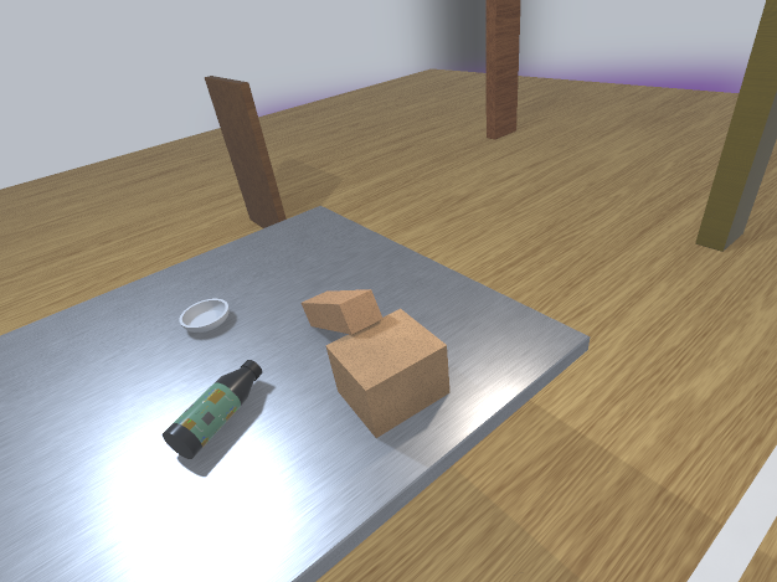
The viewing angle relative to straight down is 56°.
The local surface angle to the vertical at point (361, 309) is 28°.
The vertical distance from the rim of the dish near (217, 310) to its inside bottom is 1.7 cm.
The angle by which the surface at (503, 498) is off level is 0°.
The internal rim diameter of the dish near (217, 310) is 7.5 cm.
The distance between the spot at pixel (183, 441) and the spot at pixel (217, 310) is 33.4 cm.
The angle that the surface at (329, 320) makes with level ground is 90°.
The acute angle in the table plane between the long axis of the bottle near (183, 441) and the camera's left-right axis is 64°.
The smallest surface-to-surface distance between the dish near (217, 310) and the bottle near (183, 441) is 14.9 cm.
